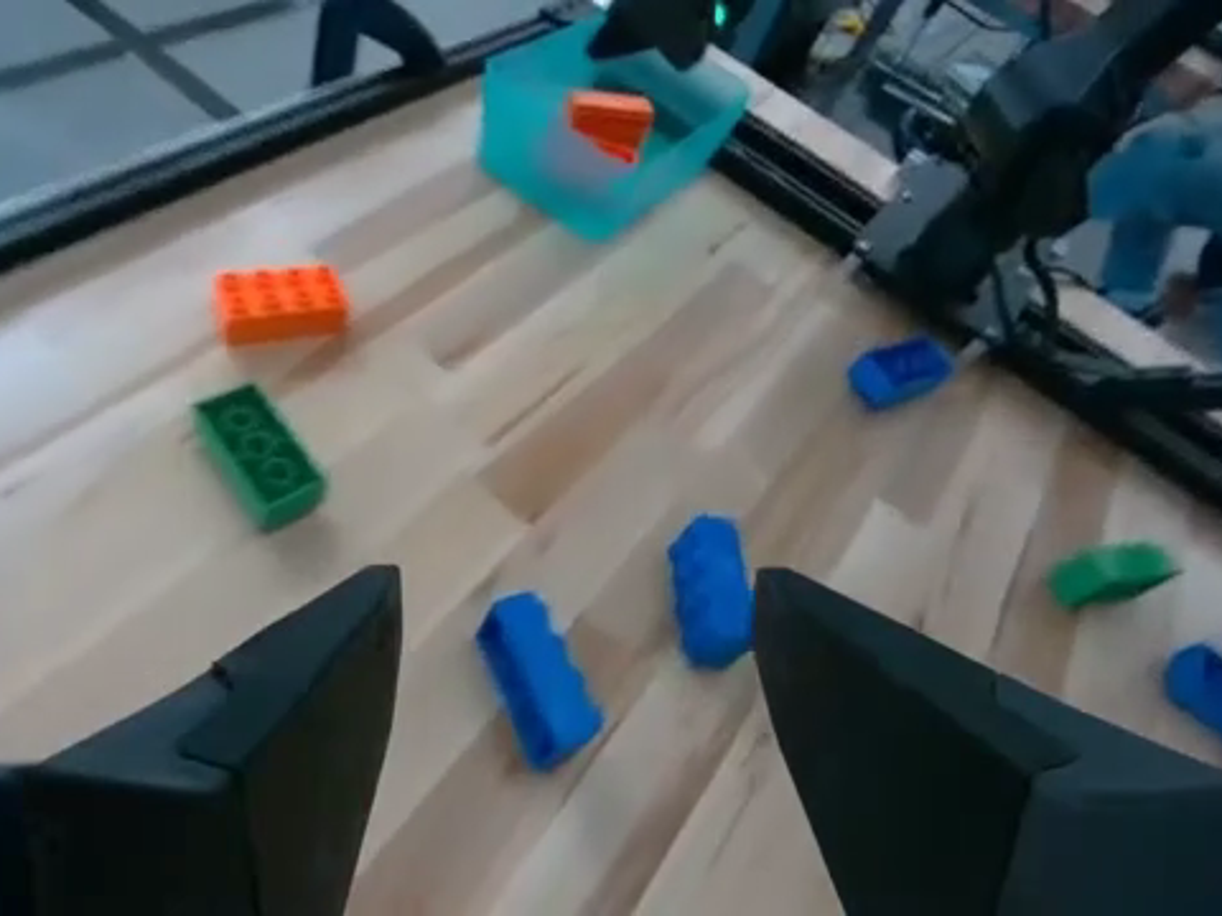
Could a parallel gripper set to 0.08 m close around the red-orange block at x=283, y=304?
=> yep
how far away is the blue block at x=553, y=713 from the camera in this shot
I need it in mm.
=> about 318 mm
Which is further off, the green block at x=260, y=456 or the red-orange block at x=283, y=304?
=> the red-orange block
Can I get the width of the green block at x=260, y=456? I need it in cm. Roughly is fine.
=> about 3 cm
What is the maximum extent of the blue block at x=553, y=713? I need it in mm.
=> about 66 mm
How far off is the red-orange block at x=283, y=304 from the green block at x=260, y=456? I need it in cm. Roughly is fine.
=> about 10 cm
